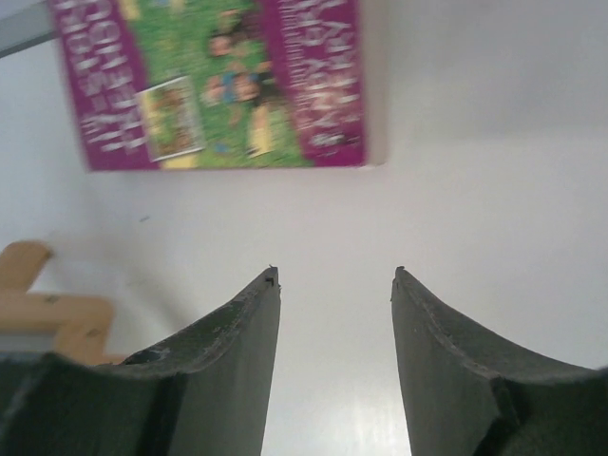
(1) Report the point-to-point distance between the spot at x=234, y=237 and the spot at x=498, y=269. In cm, please. Roughly is fine. Tell me briefly.
Solution: It comes to 15 cm.
(2) distance camera the spot at x=297, y=265
In cm, please. Roughly is fine. Tell me briefly.
Solution: I'd estimate 24 cm.
(3) Does the camera see the spot at x=18, y=294 at a greater distance than the spot at x=483, y=333? True or false?
Solution: true
(4) the camera and the spot at x=234, y=237 more than 63 cm apart? True or false?
Solution: false
